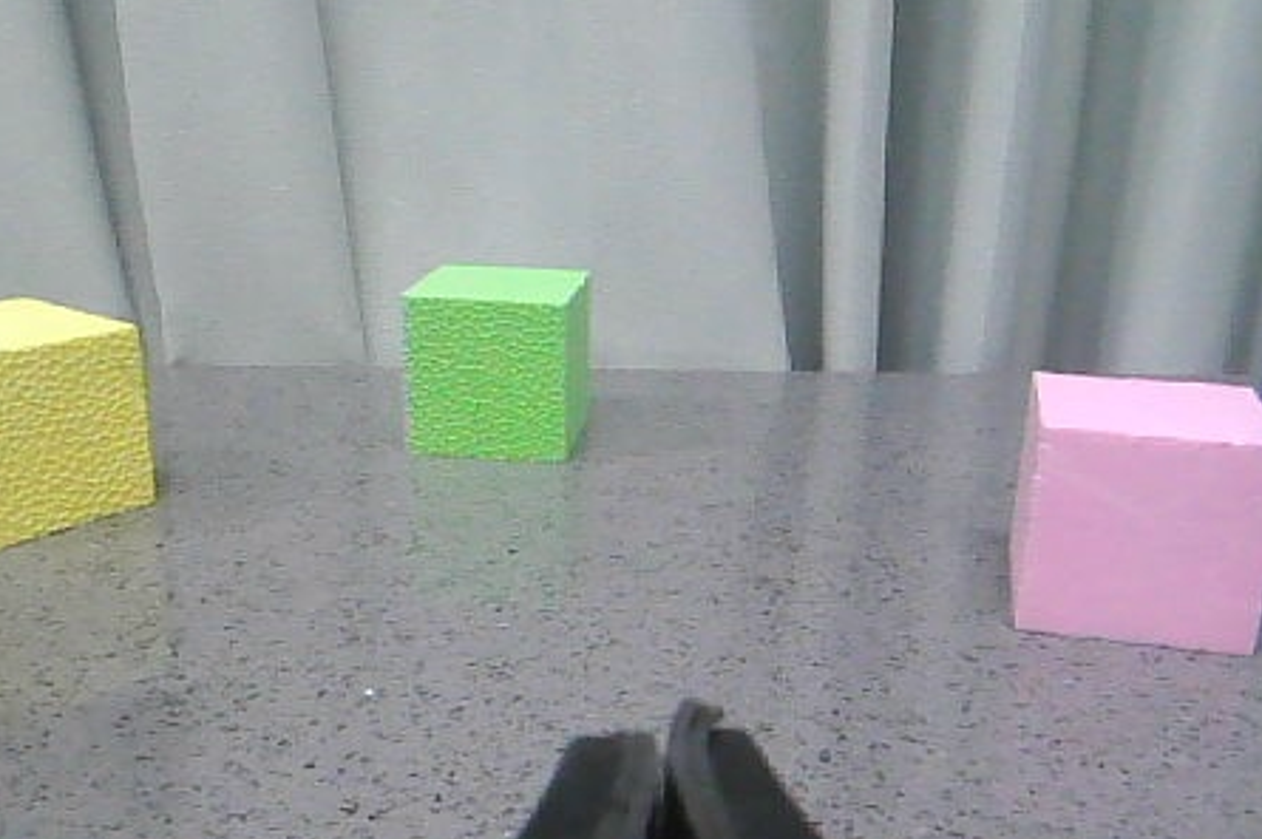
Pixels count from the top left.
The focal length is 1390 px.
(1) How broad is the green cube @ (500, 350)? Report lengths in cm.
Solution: Roughly 6.7 centimetres.
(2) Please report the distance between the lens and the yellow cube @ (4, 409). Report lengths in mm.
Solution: 411 millimetres from the camera.
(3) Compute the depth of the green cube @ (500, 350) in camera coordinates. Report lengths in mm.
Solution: Close to 498 millimetres.
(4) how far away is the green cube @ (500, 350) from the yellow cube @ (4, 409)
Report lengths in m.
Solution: Roughly 0.163 metres.
